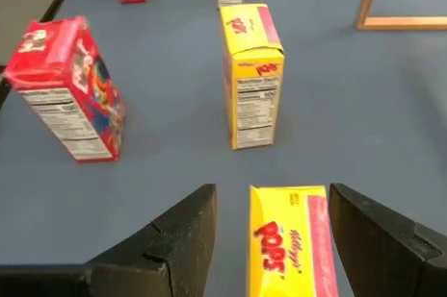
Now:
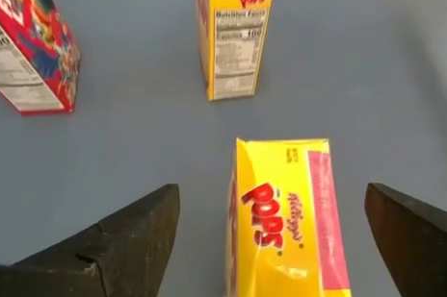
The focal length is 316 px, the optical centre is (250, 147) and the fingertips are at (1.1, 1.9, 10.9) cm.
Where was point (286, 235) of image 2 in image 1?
[288, 263]
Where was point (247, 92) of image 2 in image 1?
[266, 142]
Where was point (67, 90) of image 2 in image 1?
[115, 142]
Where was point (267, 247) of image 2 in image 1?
[272, 272]
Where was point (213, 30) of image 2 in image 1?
[235, 93]
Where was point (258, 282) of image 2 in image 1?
out of view
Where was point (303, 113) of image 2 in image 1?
[315, 160]
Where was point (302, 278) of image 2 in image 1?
out of view
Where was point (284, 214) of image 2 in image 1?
[287, 246]
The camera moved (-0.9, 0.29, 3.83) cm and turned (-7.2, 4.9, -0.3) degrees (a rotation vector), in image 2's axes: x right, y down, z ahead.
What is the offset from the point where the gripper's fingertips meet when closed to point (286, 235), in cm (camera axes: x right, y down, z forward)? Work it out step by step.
In image 1: (288, 263)
Lens distortion: small
With the camera's turn undone = (288, 263) rotated by (7.2, -4.9, 0.3) degrees = (259, 219)
Shift in x = 259 − 286 = -27 px
Pixels from centre = 259 − 250 = 9 px
Depth = (focal length × move right − pixels from centre × move ahead) / shift = (316 × (-0.9) − 9 × 3.83) / (-27) = (-284.4 − 34.47) / (-27) = -318.87 / (-27) = 11.8 cm
Right of the camera = (x − centre x) × depth / focal length = (286 − 250) × 11.8 / 316 = 1.3 cm
Down from the camera = (y − centre y) × depth / focal length = (235 − 147) × 11.8 / 316 = 3.3 cm
From the fingertips = (right, down, depth) − fingertips = (1.3, 3.3, 11.8) − (1.1, 1.9, 10.9) = (0.2, 1.4, 0.9) cm
Between the fingers? maybe
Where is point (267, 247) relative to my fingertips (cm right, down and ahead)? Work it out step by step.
In image 1: (272, 272)
Lens distortion: small
With the camera's turn undone = (272, 272) rotated by (7.2, -4.9, 0.3) degrees = (244, 228)
Shift in x = 244 − 267 = -23 px
Pixels from centre = 244 − 250 = -6 px
Depth = (focal length × move right − pixels from centre × move ahead) / shift = (316 × (-0.9) − (-6) × 3.83) / (-23) = (-284.4 − (-22.98)) / (-23) = -261.42 / (-23) = 11.4 cm
Right of the camera = (x − centre x) × depth / focal length = (267 − 250) × 11.4 / 316 = 0.6 cm
Down from the camera = (y − centre y) × depth / focal length = (247 − 147) × 11.4 / 316 = 3.6 cm
From the fingertips = (right, down, depth) − fingertips = (0.6, 3.6, 11.4) − (1.1, 1.9, 10.9) = (-0.5, 1.7, 0.5) cm
Between the fingers? maybe
